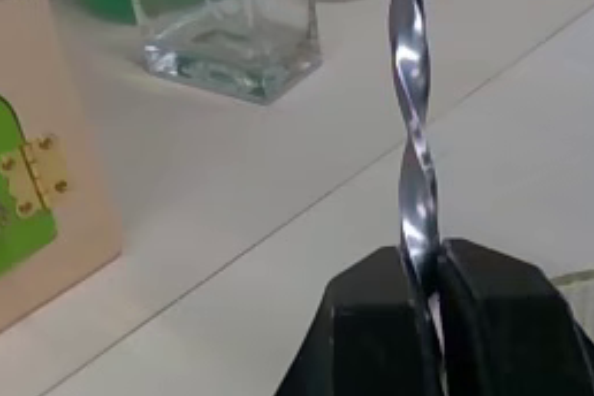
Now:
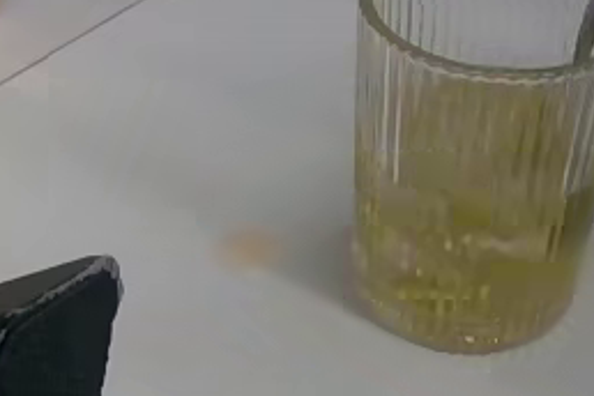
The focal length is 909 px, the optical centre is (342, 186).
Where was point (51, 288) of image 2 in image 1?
on the gripper
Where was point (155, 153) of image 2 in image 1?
out of view
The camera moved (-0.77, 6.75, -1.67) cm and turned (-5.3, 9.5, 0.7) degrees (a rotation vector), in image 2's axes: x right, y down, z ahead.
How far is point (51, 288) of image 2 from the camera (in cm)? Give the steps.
Match in image 1: it moves with the camera, so can't triangulate
Estimated depth ≈ 8.6 cm
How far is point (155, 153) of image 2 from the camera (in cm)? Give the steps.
Match in image 1: out of view, so can't triangulate
Estimated depth ≈ 31.6 cm
